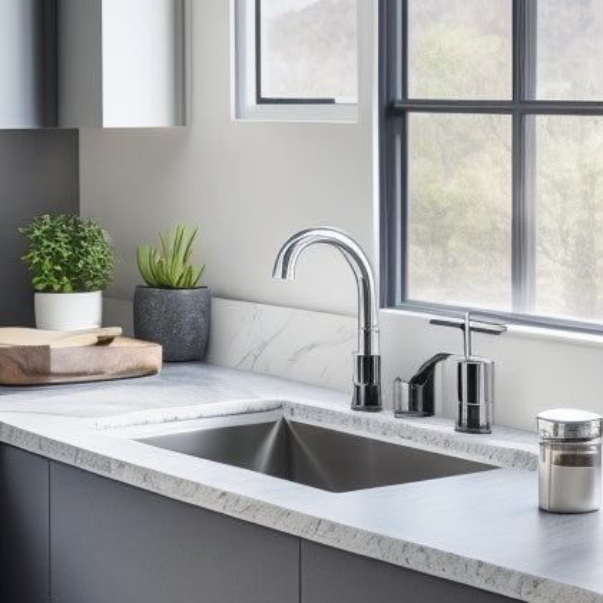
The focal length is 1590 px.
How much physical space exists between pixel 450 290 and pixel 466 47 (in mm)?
481

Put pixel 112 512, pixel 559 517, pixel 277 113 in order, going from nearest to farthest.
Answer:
pixel 559 517 < pixel 112 512 < pixel 277 113

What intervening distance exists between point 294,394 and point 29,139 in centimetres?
123

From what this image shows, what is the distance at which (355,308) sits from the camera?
11.1 ft

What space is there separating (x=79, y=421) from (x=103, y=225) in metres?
1.20

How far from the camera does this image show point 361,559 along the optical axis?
7.28 feet

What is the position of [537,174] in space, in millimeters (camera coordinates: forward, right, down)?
(3011, 441, -238)

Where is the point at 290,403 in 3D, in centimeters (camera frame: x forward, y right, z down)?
(324, -2, 21)

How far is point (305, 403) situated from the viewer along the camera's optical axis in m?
3.22

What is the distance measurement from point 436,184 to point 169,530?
3.32 ft

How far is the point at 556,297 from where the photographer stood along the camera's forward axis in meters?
3.00

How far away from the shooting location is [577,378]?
9.41 feet

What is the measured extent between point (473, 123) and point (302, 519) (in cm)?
114

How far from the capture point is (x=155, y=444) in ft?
10.3

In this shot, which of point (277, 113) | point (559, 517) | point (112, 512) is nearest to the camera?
point (559, 517)

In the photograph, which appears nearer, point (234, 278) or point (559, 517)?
point (559, 517)

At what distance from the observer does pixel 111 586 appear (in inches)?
111

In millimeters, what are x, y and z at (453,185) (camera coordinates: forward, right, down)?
(3224, 304, -232)

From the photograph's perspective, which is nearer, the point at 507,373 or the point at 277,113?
the point at 507,373

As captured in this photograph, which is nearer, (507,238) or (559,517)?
(559,517)

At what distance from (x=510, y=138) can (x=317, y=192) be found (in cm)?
56

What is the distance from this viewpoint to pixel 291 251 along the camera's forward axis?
117 inches

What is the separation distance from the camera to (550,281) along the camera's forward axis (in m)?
3.00
